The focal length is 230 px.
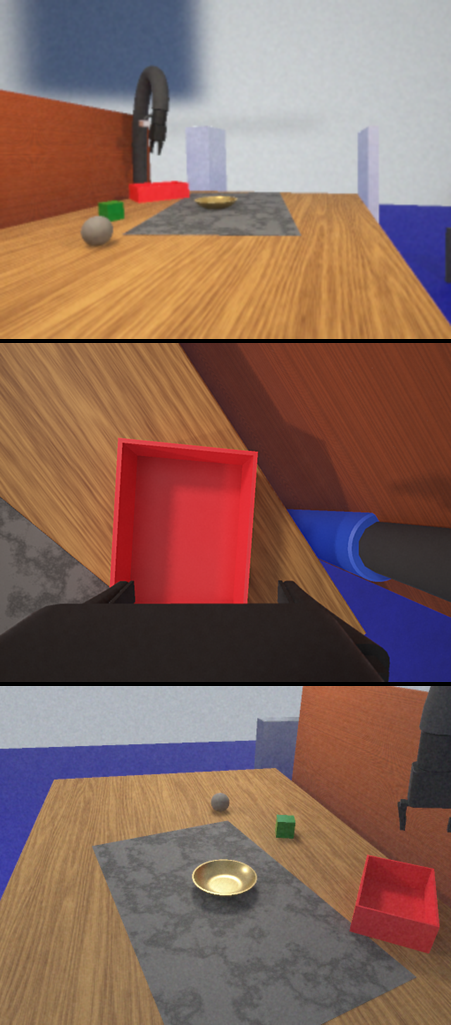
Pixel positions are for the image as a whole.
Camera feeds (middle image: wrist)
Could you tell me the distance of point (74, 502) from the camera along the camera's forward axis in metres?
0.261

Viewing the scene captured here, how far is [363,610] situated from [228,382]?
47.77 inches

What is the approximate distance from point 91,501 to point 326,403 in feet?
0.925

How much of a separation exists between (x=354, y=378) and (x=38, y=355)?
0.326 m

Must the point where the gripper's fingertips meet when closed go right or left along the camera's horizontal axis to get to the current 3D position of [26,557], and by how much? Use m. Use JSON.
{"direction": "left", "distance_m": 0.213}

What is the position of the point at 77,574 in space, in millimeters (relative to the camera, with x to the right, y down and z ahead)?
(-169, 71, 263)

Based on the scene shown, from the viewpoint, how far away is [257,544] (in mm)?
290

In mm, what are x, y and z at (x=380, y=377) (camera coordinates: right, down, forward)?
(122, -107, 181)

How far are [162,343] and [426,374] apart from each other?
0.259 metres

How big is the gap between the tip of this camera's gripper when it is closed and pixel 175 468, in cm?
19.3

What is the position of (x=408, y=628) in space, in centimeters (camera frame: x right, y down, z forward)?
(92.8, 58.9, 116.6)

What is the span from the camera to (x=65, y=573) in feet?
0.856

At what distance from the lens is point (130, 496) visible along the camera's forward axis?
0.245m

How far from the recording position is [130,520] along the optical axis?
251 mm

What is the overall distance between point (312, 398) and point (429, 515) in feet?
0.555

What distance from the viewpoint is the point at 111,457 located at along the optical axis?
10.41 inches

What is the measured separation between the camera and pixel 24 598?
25.7 centimetres

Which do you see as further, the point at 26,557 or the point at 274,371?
the point at 274,371

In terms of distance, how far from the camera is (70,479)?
0.260 m

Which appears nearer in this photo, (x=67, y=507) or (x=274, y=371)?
(x=67, y=507)

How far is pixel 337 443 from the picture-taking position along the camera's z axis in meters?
0.268

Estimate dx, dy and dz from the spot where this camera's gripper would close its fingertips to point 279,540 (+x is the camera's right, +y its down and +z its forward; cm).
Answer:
(7.8, 0.1, 18.8)

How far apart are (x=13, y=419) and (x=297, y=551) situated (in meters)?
0.361
